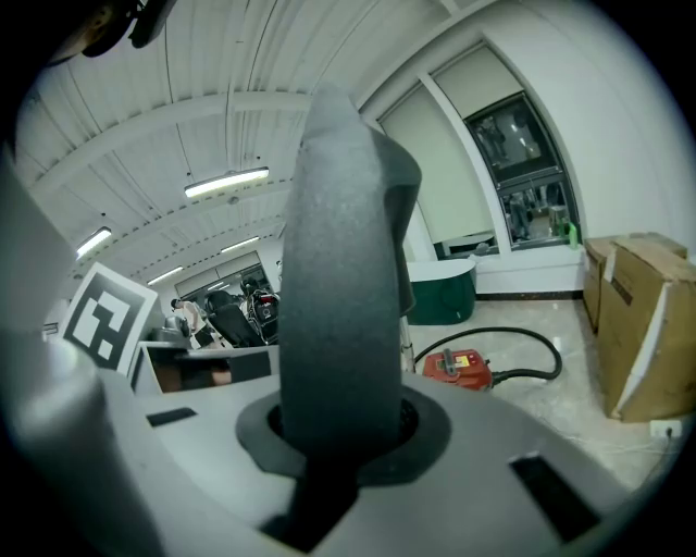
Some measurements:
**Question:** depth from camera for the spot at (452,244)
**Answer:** Approx. 82.3 in.

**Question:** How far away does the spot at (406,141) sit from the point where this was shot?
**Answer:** Approx. 61.7 in.

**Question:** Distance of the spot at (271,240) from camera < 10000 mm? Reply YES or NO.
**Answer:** YES.

